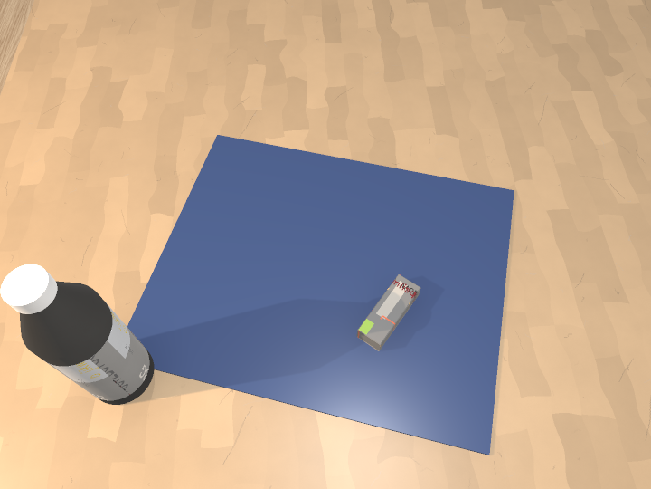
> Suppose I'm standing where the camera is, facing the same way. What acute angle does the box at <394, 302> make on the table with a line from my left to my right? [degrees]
54
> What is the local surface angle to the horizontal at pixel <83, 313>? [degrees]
66
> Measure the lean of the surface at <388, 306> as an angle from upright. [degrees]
90
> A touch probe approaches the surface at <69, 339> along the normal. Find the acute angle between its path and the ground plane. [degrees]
24
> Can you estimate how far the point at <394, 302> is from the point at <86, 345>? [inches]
10.8
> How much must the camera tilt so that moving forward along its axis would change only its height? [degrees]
31
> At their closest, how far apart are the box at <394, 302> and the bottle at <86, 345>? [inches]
7.6
